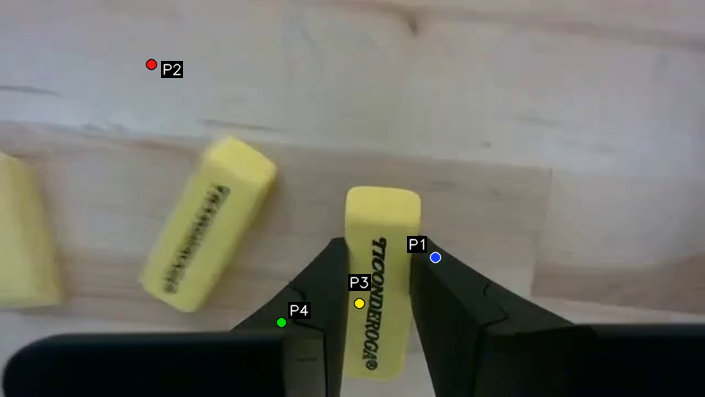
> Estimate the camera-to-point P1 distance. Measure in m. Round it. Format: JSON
{"answer_m": 0.09}
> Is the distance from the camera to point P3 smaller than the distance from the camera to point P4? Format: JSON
{"answer": false}
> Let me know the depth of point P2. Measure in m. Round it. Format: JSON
{"answer_m": 0.12}
